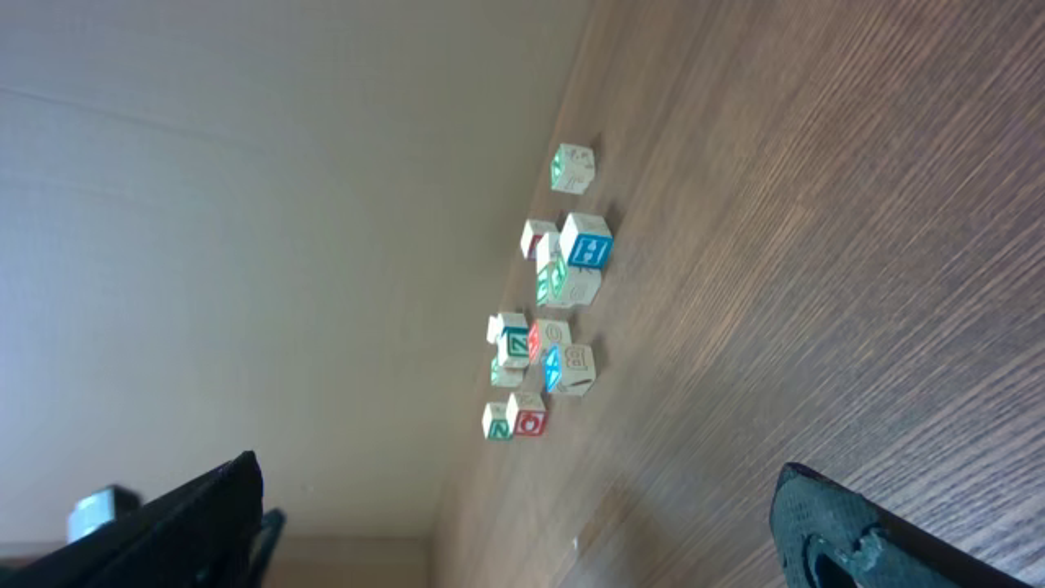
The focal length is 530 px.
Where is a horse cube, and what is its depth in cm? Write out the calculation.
Location: (528, 414)
Edge pixels: (526, 392), (526, 435)
Span in the image = 435 − 392 = 43 px
True span ≈ 4.0 cm
Depth = focal length × true span / span in the image = 530 × 4.0 / 43 = 49.3 cm
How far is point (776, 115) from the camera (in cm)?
24.7
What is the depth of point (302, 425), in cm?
83.3
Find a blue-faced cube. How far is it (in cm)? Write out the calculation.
Location: (585, 239)
Edge pixels: (581, 267), (591, 216)
Span in the image = √((591 − 581)² + (267 − 216)²) = 52 px
True span ≈ 4.1 cm
Depth = focal length × true span / span in the image = 530 × 4.1 / 52 = 41.8 cm
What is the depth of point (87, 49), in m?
0.468
